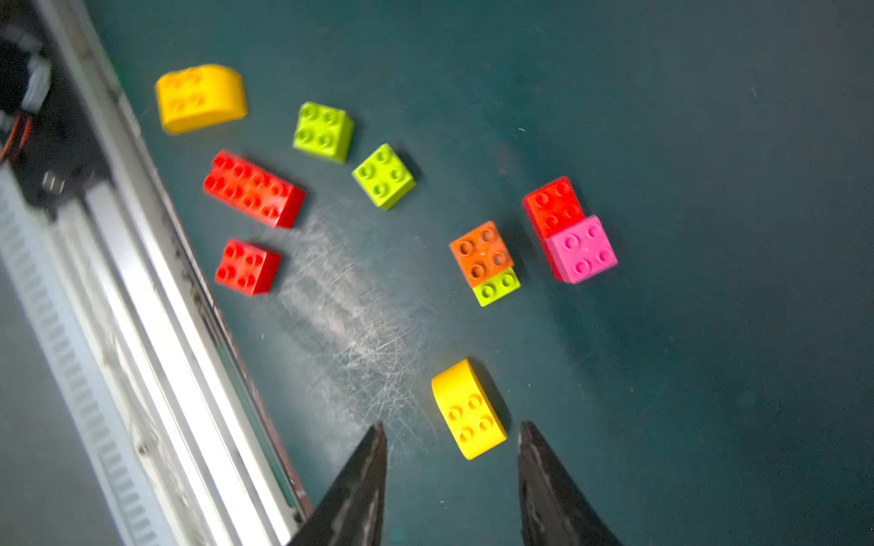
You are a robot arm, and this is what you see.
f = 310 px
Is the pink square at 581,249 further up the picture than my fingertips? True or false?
True
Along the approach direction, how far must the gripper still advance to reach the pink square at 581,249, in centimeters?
12.5 cm
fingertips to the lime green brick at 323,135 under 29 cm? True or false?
True
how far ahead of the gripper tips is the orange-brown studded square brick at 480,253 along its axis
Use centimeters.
13.6 cm
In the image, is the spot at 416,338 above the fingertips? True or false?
True
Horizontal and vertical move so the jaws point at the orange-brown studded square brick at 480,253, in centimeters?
Right: 2.7 cm, up: 0.1 cm
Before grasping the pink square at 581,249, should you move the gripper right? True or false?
True
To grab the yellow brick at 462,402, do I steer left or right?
Right
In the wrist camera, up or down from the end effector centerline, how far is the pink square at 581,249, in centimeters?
Up: 0.9 cm
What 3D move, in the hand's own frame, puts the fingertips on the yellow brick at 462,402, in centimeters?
Right: 1.5 cm, down: 9.6 cm, forward: 9.9 cm
